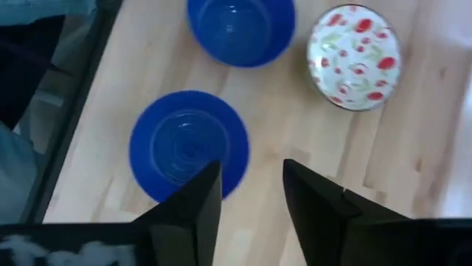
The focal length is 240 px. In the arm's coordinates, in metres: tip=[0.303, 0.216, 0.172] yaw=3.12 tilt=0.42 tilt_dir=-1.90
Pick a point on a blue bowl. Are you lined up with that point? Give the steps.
Blue bowl: at (243, 29)
Where the gripper would land: (223, 154)
Gap right in the picture ≈ 0.024 m
Gap up in the picture ≈ 0.156 m
Picture right, in the arm's axes = (cos(yaw), sin(yaw)) = (cos(3.12), sin(3.12)) = (-1.000, 0.022)
Picture up, in the arm's axes = (-sin(yaw), cos(yaw)) = (-0.022, -1.000)
Move = gap right × picture right + gap up × picture up = 0.024 × (-1.000, 0.022) + 0.156 × (-0.022, -1.000) = (-0.027, -0.155) m
New position = tip + move = (0.303, 0.216) + (-0.027, -0.155) = (0.276, 0.061) m
Length of the move = √((-0.027)² + (-0.155)²) = 0.157 m
Lined up (within 0.02 m)? 0.157 ≥ 0.02, so no
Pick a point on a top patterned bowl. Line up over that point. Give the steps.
Top patterned bowl: at (352, 51)
Where the gripper would land: (223, 154)
Gap right in the picture ≈ 0.166 m
Gap up in the picture ≈ 0.134 m
Picture right, in the arm's axes = (cos(yaw), sin(yaw)) = (cos(3.12), sin(3.12)) = (-1.000, 0.022)
Picture up, in the arm's axes = (-sin(yaw), cos(yaw)) = (-0.022, -1.000)
Move = gap right × picture right + gap up × picture up = 0.166 × (-1.000, 0.022) + 0.134 × (-0.022, -1.000) = (-0.169, -0.130) m
New position = tip + move = (0.303, 0.216) + (-0.169, -0.130) = (0.134, 0.086) m
Length of the move = √((-0.169)² + (-0.130)²) = 0.213 m
Lined up already (within 0.02 m)? 0.213 ≥ 0.02, so no
